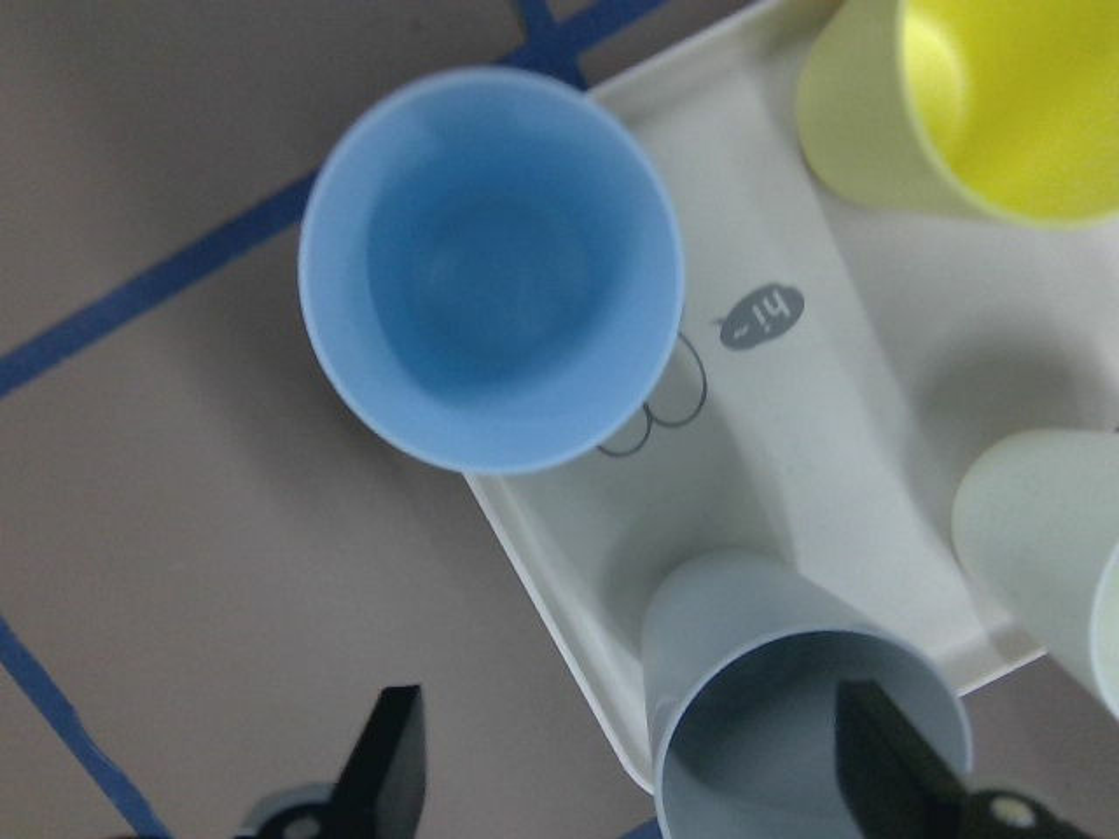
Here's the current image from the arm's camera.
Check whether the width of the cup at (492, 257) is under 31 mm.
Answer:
No
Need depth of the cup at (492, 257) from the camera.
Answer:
About 23.5 cm
